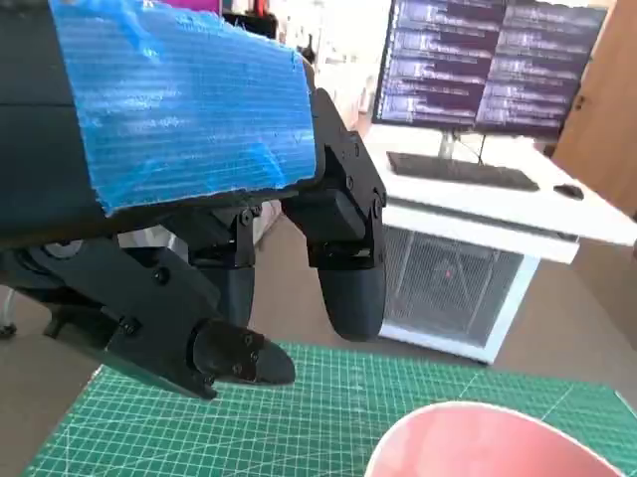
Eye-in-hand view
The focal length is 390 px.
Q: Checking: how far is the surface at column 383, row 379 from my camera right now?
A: 43.2 centimetres
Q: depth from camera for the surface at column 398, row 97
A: 105.4 centimetres
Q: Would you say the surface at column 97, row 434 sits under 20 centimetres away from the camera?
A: no
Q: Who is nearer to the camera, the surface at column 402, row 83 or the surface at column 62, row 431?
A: the surface at column 62, row 431
